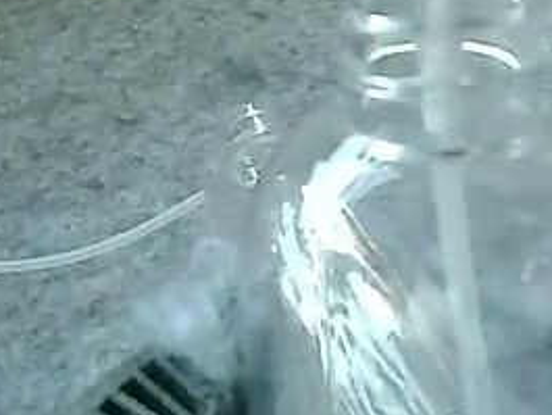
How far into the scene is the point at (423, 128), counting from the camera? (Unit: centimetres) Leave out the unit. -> 9.0
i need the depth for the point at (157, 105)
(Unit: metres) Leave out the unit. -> 0.293
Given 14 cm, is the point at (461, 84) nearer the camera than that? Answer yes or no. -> yes
